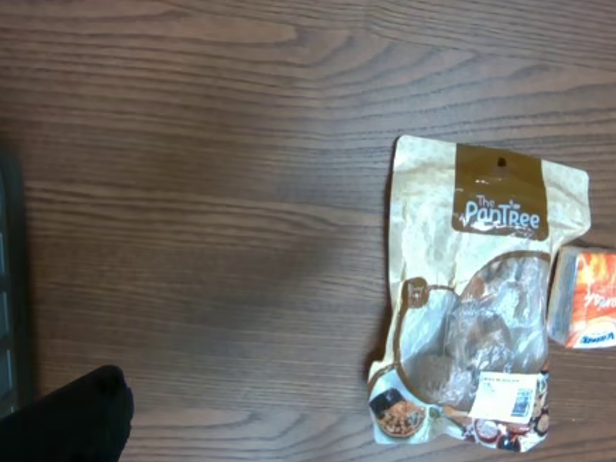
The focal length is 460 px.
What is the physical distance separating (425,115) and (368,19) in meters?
0.078

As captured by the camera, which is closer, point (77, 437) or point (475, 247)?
point (77, 437)

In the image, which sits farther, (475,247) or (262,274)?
(262,274)

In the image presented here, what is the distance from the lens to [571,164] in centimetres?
32.9

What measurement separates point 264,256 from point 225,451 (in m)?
0.156

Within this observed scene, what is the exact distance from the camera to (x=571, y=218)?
316 mm

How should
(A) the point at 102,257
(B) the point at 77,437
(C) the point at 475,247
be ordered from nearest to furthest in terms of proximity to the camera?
1. (B) the point at 77,437
2. (C) the point at 475,247
3. (A) the point at 102,257

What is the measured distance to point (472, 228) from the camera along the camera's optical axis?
309 mm

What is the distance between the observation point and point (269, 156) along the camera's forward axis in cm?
33.1

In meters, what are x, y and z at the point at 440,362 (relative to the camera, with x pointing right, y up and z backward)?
(0.096, -0.096, -0.324)

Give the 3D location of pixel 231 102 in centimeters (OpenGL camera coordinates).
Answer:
(-5.2, 8.9, -32.7)

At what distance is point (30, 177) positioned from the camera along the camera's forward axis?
1.100ft

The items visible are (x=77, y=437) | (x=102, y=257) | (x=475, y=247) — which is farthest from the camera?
(x=102, y=257)

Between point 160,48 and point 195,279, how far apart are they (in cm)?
16.0

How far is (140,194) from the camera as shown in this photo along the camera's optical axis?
0.336m

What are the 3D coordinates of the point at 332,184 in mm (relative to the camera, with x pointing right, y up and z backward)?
(19, 34, -333)

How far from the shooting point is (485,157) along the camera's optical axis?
318 millimetres

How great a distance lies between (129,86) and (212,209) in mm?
99

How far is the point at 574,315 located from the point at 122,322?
0.330 m

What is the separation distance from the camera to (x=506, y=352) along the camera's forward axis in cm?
32.0

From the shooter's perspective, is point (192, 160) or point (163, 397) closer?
point (192, 160)

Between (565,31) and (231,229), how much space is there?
286 millimetres

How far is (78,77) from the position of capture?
0.326 meters
